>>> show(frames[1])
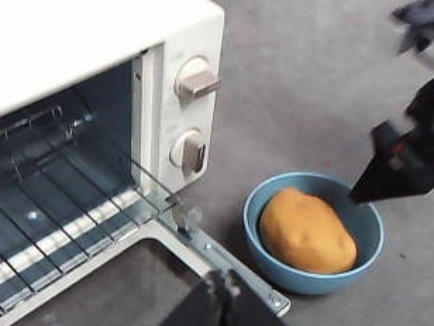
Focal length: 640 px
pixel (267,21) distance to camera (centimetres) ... 89.8
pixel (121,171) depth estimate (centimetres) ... 56.1
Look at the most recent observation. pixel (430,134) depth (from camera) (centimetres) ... 48.8
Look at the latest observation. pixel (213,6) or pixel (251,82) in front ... pixel (213,6)
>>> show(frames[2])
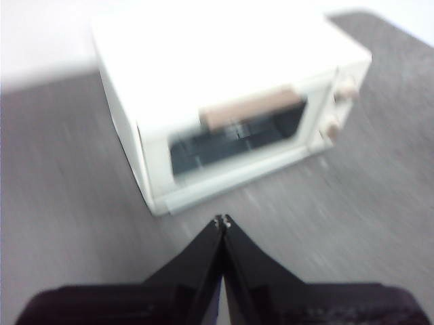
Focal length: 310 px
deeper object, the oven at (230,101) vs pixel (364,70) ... pixel (364,70)
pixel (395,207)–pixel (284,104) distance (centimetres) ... 29.6
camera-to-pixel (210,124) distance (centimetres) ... 35.8
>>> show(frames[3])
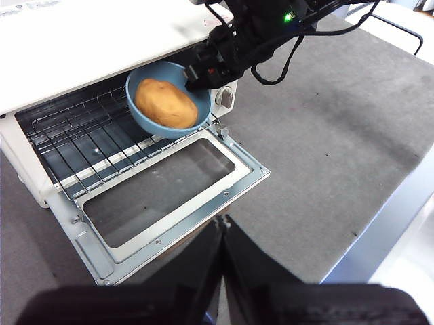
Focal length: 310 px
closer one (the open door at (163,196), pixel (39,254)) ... pixel (39,254)
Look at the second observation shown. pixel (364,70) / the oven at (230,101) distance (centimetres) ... 22.9
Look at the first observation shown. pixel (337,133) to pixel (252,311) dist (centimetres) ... 63.6
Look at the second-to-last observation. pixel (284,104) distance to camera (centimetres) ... 39.0
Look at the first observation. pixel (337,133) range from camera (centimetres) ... 72.8
